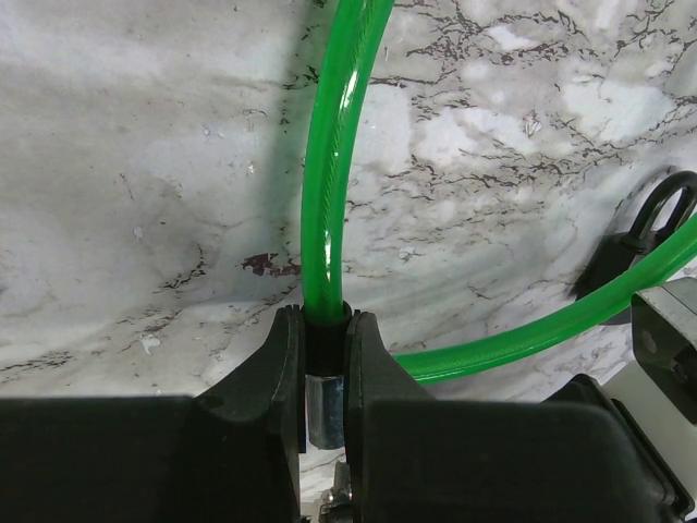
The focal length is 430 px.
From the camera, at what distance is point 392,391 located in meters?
0.079

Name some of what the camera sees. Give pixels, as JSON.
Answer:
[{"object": "green cable", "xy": [327, 163]}]

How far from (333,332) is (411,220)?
0.193 feet

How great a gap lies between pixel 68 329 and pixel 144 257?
34 millimetres

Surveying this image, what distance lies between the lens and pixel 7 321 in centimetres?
12.0

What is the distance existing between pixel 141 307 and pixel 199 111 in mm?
66

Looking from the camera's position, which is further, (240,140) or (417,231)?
(417,231)

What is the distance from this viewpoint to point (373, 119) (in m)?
0.132

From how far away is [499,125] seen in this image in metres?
0.156

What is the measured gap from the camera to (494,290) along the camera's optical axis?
0.222m

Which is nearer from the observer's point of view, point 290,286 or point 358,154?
point 358,154

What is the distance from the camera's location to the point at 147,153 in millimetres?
110

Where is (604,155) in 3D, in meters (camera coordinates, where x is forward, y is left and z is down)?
(0.195, -0.116, -0.051)

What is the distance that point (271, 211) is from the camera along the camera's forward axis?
136 mm

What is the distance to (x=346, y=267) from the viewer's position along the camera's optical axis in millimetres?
165

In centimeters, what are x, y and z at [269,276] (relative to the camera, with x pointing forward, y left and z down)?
(15.2, 2.9, 0.3)

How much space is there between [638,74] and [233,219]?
0.171 meters

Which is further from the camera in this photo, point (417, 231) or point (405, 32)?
point (417, 231)
